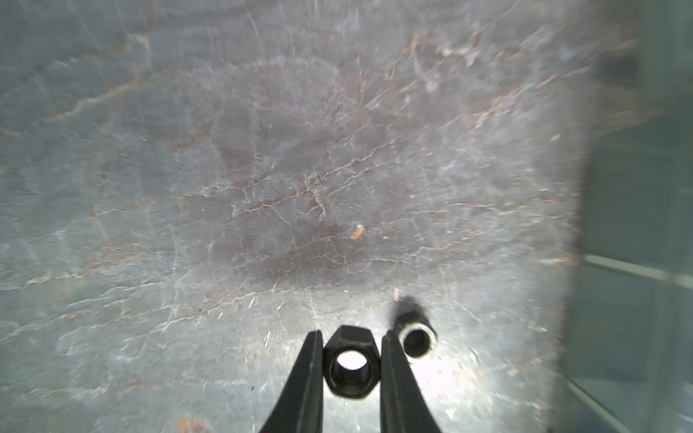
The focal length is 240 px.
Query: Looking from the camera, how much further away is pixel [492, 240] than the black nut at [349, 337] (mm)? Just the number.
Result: 49
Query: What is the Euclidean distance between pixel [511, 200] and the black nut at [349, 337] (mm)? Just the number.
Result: 114
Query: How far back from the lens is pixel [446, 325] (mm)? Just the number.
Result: 137
